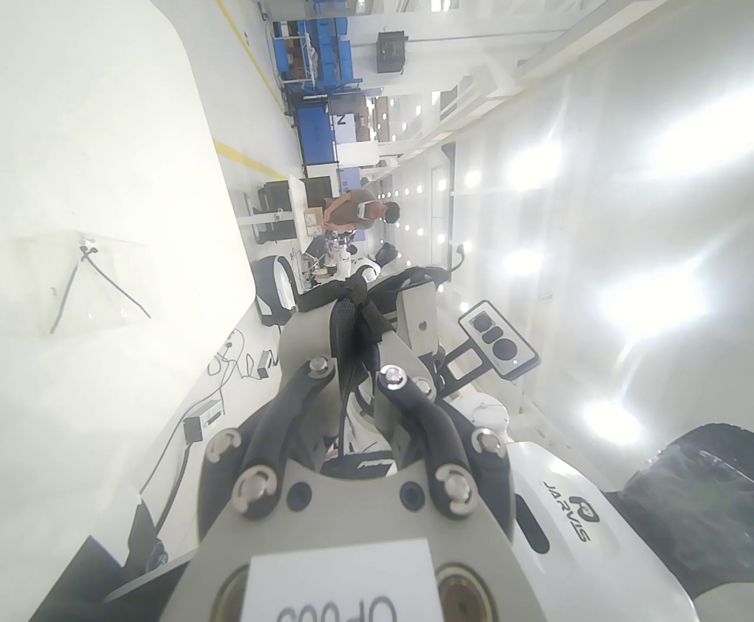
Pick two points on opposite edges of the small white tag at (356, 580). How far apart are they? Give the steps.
True size ≈ 3.5 cm
Edges: (248, 580), (435, 580)
Apparent size = 435 - 248 = 187 px
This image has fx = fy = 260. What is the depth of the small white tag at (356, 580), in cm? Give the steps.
Depth = focal length × true size / apparent size = 260 × 3.5 / 187 = 4.9 cm
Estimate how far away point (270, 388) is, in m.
2.679
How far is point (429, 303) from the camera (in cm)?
15.0
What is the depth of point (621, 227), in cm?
323.5
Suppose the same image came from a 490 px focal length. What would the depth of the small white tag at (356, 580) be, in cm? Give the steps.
Depth = focal length × true size / apparent size = 490 × 3.5 / 187 = 9.2 cm
